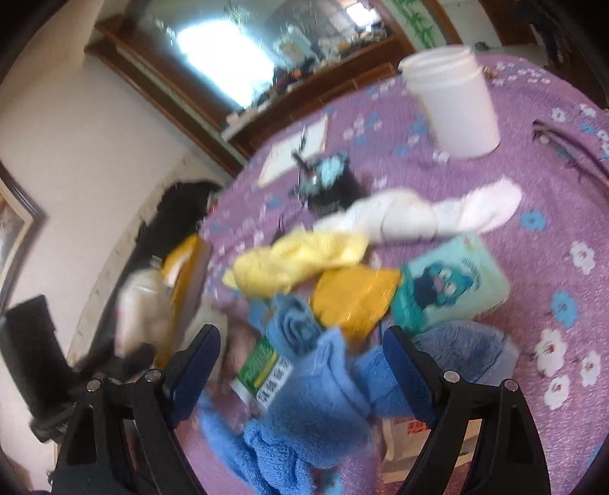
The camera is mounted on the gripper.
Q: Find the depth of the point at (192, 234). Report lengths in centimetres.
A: 134.1 cm
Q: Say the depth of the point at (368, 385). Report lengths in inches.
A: 4.2 in
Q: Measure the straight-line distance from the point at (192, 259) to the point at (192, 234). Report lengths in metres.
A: 1.074 m
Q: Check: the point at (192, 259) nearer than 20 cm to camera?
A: no
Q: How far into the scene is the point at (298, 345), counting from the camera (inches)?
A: 6.1 in
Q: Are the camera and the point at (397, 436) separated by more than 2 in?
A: yes
